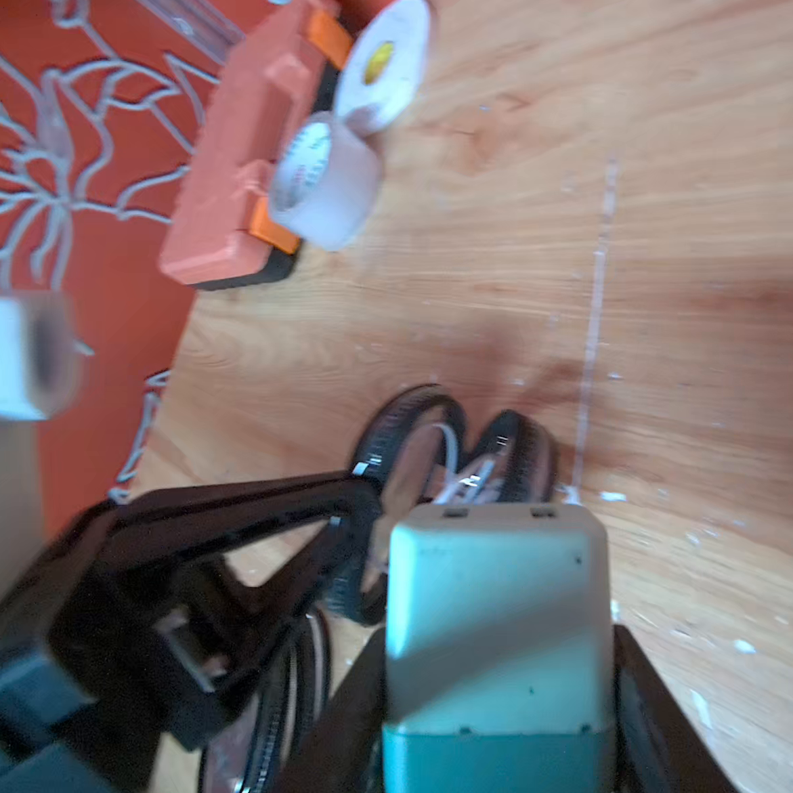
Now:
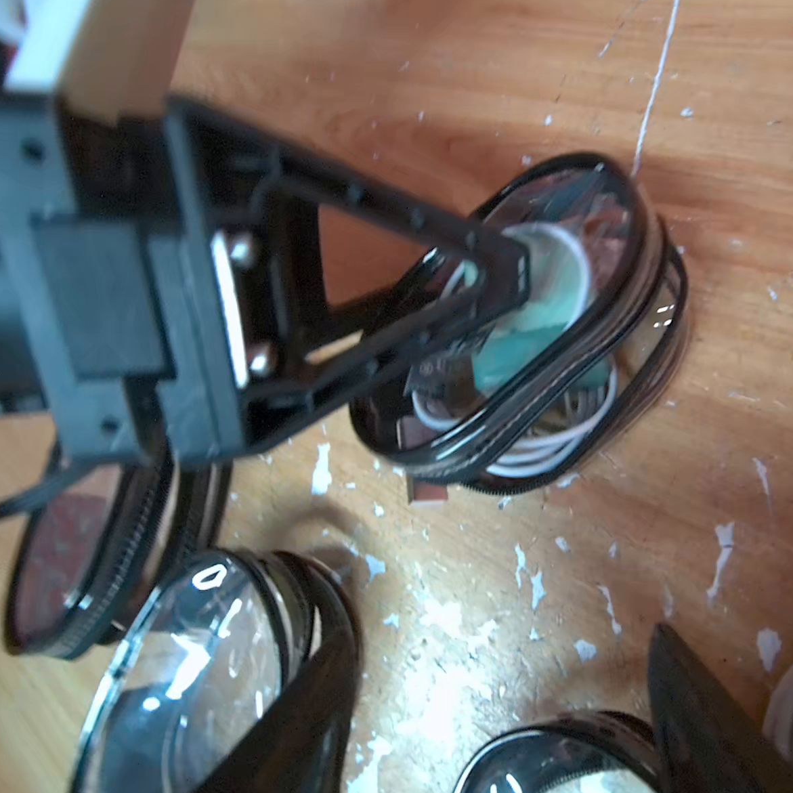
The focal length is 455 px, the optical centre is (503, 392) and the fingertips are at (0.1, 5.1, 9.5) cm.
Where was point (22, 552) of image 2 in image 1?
[201, 771]
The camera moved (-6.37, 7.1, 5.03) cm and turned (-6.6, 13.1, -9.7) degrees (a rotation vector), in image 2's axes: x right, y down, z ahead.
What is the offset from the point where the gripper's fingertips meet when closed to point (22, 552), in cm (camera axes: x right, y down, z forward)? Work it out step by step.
In image 1: (201, 771)
Lens distortion: small, but non-square pixels can throw off triangulation
Depth by eye ≈ 19.3 cm
Right of the camera ≈ -20.5 cm
Down from the camera ≈ 6.4 cm
Offset = (right, down, depth) − fingertips = (-20.5, 6.4, 19.3) − (0.1, 5.1, 9.5) = (-20.6, 1.3, 9.8) cm
Between the fingers? no
